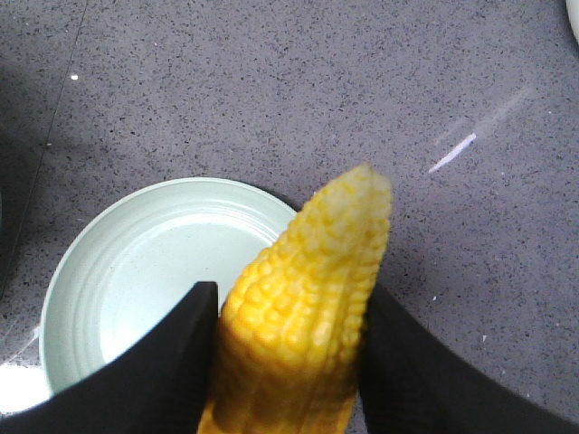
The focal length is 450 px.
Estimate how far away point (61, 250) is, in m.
0.327
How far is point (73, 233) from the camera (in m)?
0.331
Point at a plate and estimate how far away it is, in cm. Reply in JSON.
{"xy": [179, 232], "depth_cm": 32.9}
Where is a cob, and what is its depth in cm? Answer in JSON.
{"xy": [290, 332], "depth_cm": 9.4}
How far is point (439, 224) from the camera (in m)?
0.366
